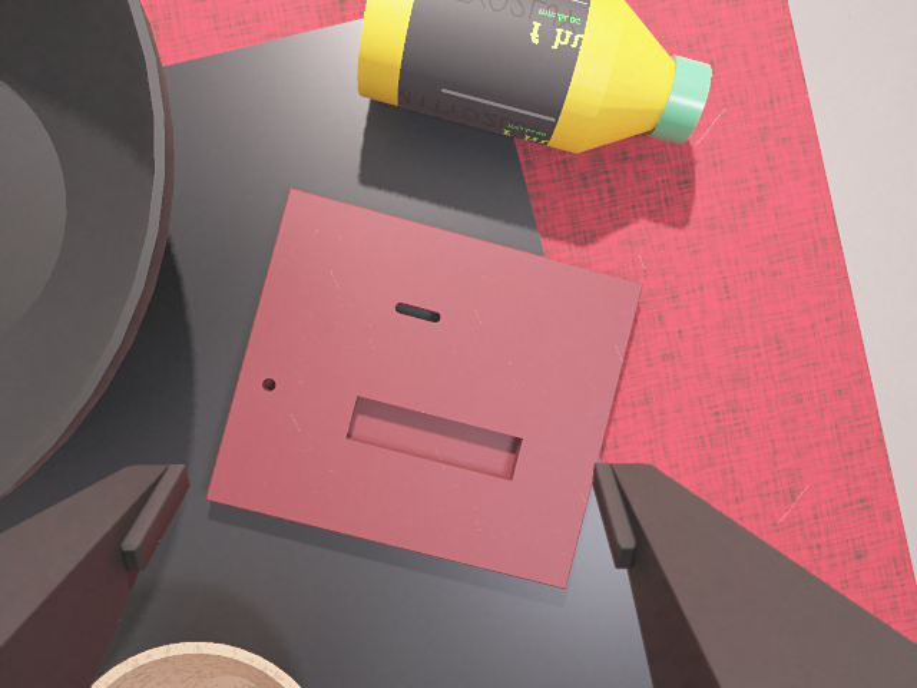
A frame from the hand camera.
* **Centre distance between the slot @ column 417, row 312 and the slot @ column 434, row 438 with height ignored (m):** 0.050
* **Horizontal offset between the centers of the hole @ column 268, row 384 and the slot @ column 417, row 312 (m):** 0.065
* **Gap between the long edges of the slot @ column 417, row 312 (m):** 0.004
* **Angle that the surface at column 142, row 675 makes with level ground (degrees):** 61
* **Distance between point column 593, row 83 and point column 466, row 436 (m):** 0.142
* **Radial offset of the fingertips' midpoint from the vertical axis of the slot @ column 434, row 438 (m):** 0.018
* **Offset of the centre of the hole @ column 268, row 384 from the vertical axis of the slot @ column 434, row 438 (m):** 0.068
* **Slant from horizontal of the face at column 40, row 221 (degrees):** 0
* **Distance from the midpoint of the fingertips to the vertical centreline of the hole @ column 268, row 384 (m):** 0.055
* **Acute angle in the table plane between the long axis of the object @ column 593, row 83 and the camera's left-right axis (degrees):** 14
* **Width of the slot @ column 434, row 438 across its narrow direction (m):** 0.017
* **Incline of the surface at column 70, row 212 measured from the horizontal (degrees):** 33
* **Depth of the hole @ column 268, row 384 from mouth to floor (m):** 0.008
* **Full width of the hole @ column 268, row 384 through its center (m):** 0.005
